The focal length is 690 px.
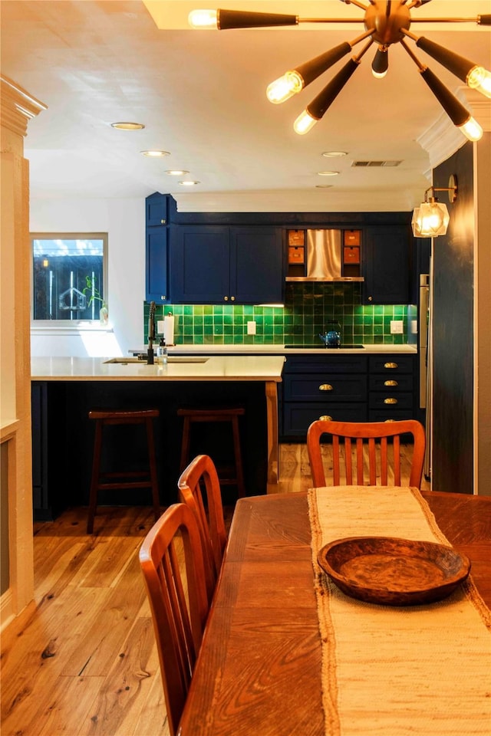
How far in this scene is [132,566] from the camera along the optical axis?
3578 millimetres

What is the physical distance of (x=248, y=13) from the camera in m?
1.53

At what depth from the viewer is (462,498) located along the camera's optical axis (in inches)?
86.1

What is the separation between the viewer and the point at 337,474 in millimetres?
2619

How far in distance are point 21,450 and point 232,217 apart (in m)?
4.33

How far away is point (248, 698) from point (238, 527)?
2.81 ft

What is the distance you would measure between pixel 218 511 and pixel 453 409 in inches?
88.0

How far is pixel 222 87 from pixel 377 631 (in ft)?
8.83

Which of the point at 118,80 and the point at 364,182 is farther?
the point at 364,182

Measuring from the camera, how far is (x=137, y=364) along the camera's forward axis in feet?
16.1

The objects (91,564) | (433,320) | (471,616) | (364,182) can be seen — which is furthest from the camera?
(364,182)

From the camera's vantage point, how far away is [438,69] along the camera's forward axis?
9.91 feet

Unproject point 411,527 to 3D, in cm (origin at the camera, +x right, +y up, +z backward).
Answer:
(46, -44, -189)

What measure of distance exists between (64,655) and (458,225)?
2798mm

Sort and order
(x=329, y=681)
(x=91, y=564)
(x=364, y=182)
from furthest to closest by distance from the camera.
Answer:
1. (x=364, y=182)
2. (x=91, y=564)
3. (x=329, y=681)

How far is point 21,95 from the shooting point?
2.81 metres

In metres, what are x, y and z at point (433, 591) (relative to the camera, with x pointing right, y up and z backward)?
(0.37, -0.44, -1.35)

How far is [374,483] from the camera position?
249 centimetres

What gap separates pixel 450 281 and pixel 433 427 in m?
1.00

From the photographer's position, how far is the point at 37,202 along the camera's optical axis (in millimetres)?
7172

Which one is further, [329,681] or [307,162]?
[307,162]

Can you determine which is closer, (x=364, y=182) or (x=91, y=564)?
(x=91, y=564)

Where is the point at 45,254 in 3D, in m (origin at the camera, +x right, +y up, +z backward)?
(-2.12, 1.21, -7.29)
